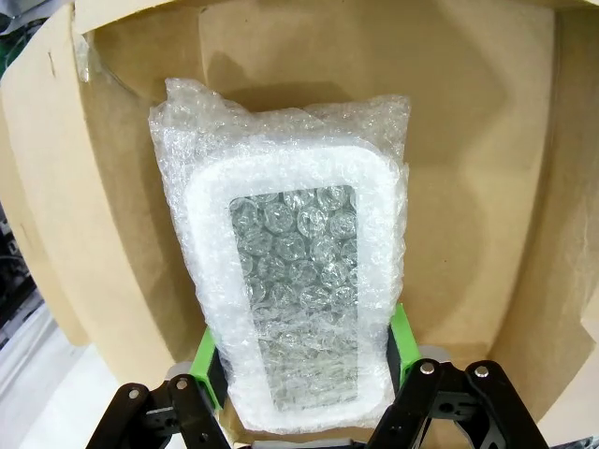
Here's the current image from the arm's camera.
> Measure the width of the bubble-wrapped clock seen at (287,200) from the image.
The bubble-wrapped clock seen at (287,200) measures 7.4 cm across.
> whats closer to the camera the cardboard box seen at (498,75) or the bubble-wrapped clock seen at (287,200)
The nearer to the camera, of the cardboard box seen at (498,75) and the bubble-wrapped clock seen at (287,200), is the bubble-wrapped clock.
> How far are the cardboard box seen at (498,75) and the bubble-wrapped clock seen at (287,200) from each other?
In the real scene, the cardboard box seen at (498,75) and the bubble-wrapped clock seen at (287,200) are separated by 12.1 cm, point to point.
